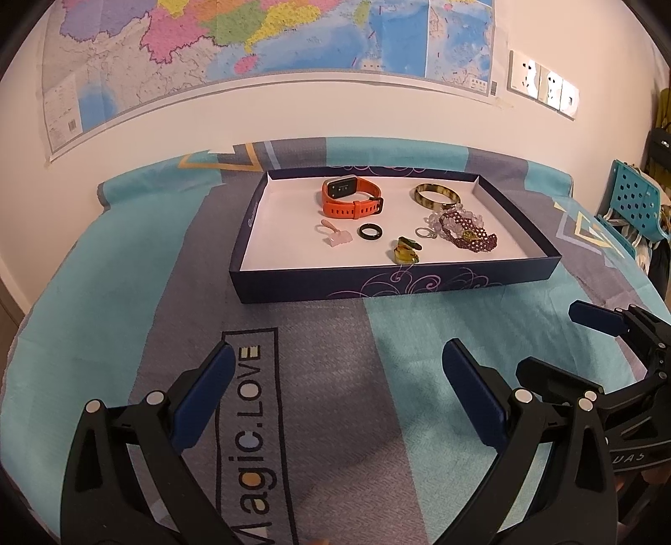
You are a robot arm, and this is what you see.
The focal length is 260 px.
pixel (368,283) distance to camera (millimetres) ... 176
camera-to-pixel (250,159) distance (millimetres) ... 350
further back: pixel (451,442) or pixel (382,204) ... pixel (382,204)
